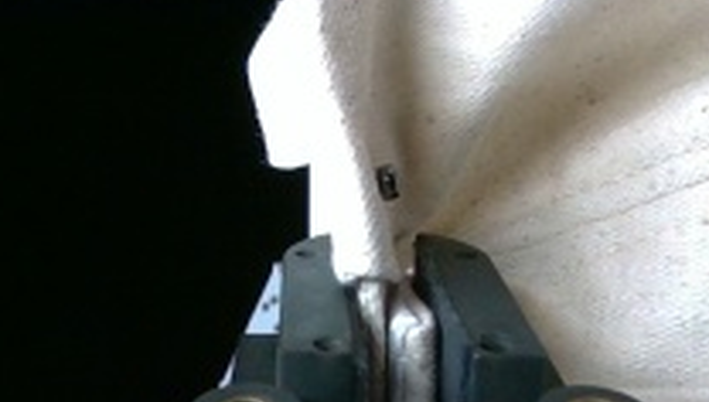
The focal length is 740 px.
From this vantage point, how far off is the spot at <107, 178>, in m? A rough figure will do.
Roughly 1.11 metres.

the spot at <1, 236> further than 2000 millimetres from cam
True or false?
False.

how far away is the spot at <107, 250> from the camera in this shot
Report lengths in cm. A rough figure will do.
Roughly 112 centimetres.

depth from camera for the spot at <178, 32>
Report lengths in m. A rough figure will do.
Roughly 1.14 metres.

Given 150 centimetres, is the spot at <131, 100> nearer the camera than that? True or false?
True.

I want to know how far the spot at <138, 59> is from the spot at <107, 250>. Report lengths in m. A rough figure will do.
Roughly 0.29 metres.

